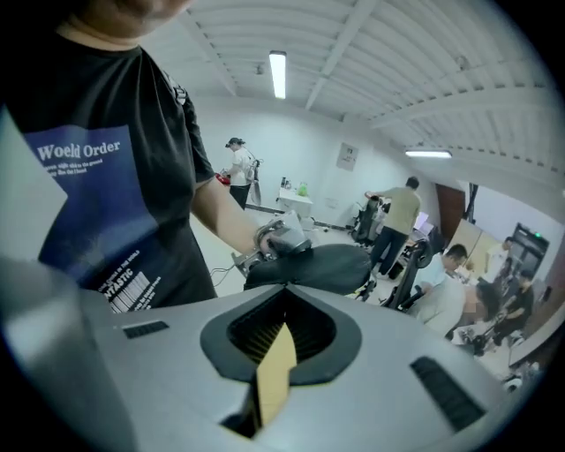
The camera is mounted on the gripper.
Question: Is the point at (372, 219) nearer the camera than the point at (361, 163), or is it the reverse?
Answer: the point at (372, 219)

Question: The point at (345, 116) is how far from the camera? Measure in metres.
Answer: 2.53 meters

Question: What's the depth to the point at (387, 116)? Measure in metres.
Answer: 1.83 meters

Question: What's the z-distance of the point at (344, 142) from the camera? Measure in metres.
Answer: 2.78 meters

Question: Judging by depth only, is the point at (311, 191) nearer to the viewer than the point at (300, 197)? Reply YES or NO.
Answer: NO

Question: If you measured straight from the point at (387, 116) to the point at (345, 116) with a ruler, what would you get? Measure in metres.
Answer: 1.02 meters

